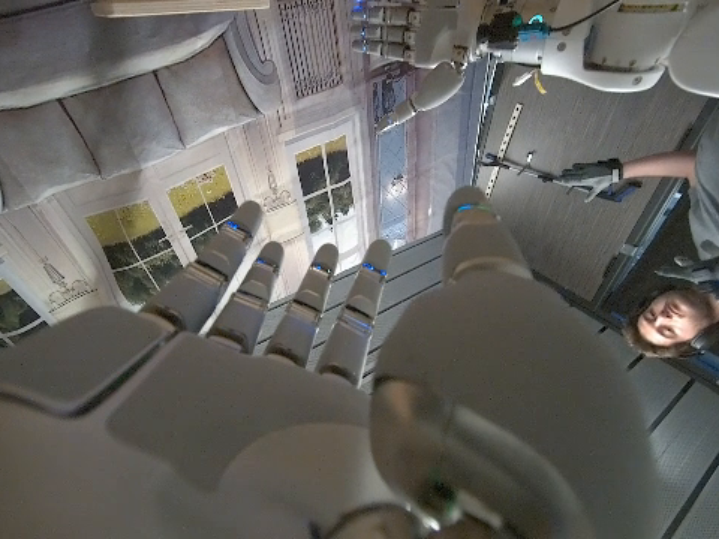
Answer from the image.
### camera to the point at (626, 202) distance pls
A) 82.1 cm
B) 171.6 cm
B) 171.6 cm

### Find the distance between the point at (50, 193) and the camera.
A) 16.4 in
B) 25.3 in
B) 25.3 in

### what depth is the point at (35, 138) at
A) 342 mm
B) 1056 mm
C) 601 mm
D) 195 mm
C) 601 mm

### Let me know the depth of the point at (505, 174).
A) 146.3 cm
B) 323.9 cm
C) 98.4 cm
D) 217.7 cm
D) 217.7 cm

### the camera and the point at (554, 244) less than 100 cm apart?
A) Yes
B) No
B) No

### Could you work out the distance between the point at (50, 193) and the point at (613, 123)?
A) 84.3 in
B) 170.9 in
A) 84.3 in

